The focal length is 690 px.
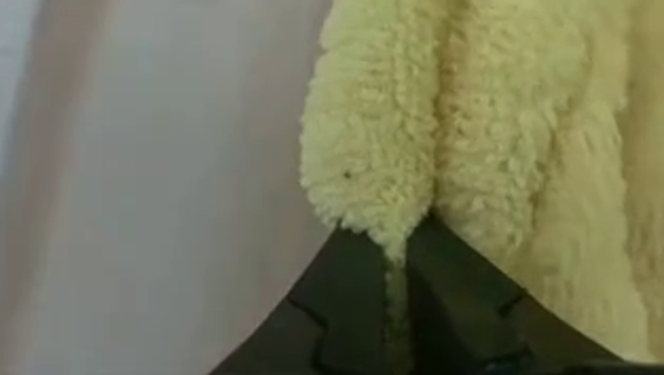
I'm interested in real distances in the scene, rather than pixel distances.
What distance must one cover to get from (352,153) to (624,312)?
4.7 cm

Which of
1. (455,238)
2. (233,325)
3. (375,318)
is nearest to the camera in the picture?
(375,318)

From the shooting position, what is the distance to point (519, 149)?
0.101 meters

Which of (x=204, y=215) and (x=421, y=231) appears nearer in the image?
(x=421, y=231)

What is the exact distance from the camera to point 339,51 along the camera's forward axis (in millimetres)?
100

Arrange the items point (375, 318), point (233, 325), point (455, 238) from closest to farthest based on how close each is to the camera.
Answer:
point (375, 318) < point (455, 238) < point (233, 325)

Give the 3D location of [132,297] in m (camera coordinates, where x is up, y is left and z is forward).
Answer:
(-0.019, 0.035, 0.120)

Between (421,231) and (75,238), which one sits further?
(75,238)

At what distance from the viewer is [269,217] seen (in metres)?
0.118

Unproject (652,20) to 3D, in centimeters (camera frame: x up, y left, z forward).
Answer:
(2.7, -5.2, 11.1)

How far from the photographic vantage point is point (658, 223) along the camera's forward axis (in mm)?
109

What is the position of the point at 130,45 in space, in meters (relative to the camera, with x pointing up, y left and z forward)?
(0.026, 0.037, 0.121)

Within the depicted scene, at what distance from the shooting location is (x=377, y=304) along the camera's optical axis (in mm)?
75

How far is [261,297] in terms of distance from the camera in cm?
11.8

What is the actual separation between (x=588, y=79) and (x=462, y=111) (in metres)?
0.022

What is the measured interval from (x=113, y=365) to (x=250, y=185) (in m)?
0.039

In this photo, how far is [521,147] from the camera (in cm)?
10.1

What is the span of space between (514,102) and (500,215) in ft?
0.054

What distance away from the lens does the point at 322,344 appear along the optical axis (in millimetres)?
66

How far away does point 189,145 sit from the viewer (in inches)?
4.71

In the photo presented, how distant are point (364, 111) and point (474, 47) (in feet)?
0.066

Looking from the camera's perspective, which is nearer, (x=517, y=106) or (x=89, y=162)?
(x=517, y=106)
